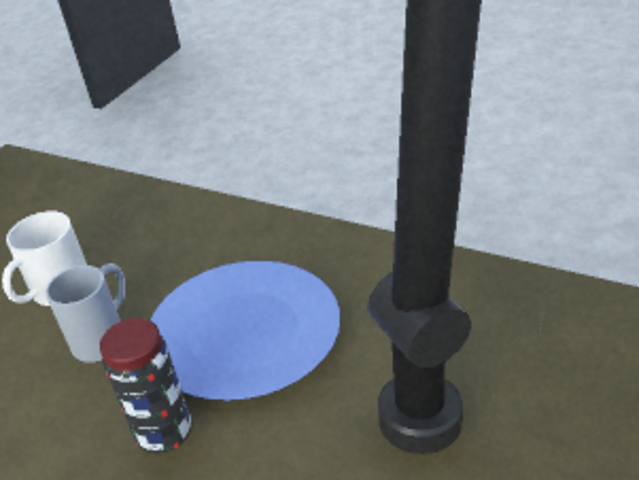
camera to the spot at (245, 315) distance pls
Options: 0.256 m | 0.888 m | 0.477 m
0.888 m
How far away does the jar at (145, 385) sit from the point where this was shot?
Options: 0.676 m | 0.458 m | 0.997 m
0.676 m
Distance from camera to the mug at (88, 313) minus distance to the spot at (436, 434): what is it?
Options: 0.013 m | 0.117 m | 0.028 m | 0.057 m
0.117 m
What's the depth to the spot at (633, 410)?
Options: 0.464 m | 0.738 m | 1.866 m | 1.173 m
0.738 m
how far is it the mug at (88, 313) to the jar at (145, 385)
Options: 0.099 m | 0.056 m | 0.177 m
0.177 m
